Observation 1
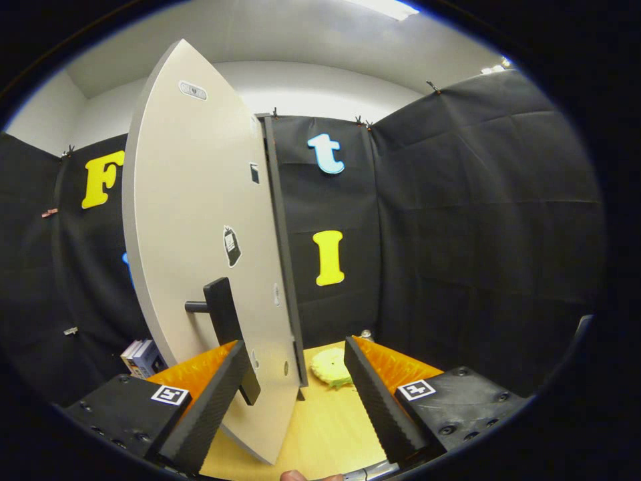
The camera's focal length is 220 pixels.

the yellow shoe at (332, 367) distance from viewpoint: 0.577 meters.
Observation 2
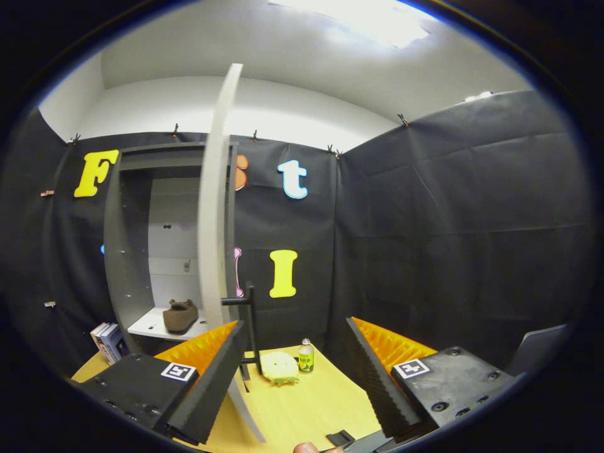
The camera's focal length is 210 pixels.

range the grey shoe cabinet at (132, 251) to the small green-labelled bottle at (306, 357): 0.715 meters.
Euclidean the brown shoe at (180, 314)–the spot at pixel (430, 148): 1.096 meters.
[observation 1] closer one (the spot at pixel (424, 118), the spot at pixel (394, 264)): The spot at pixel (424, 118).
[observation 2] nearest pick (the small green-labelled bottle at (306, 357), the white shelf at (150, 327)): The white shelf.
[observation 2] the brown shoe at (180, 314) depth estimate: 0.477 meters.
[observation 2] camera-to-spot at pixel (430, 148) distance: 0.648 meters.
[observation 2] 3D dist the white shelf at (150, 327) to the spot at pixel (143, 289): 0.195 meters.
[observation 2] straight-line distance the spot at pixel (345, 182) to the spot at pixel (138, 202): 1.014 meters.
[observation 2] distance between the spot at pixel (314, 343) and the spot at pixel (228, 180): 1.094 meters.
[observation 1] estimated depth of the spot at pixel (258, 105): 0.890 meters.
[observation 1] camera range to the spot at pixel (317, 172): 0.958 meters.
